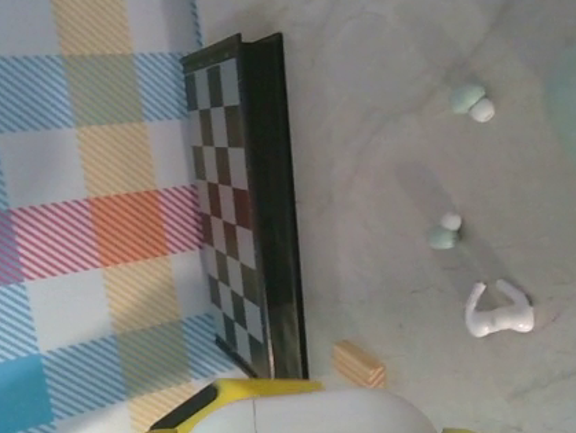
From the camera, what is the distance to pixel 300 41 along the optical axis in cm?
47.4

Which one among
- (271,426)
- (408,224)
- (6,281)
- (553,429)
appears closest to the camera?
(271,426)

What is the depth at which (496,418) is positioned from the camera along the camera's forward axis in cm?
32.3

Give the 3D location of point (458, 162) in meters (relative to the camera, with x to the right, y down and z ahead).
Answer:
(0.102, -0.032, 0.325)

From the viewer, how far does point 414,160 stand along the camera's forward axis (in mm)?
362

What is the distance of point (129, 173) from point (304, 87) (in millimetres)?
317

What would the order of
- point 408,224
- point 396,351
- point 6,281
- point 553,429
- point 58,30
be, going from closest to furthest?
point 553,429 < point 408,224 < point 396,351 < point 6,281 < point 58,30

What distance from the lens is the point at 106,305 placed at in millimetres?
678

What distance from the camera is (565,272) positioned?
0.880 feet

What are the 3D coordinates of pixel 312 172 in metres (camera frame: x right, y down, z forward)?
(0.022, -0.038, 0.487)

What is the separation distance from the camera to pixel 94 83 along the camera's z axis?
0.690 meters

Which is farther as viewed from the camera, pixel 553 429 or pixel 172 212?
pixel 172 212

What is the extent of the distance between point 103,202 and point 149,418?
0.936 feet

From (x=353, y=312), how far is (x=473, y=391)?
13.8cm

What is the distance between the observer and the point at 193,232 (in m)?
0.733

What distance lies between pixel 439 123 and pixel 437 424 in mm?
211

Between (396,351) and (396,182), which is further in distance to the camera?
(396,351)

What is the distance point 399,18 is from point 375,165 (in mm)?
101

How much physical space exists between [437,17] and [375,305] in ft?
0.707

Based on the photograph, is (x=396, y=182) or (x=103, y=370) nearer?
(x=396, y=182)

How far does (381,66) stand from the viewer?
379 millimetres

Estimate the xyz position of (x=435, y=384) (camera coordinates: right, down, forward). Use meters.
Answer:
(0.105, 0.119, 0.374)

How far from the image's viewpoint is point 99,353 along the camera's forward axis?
0.670m
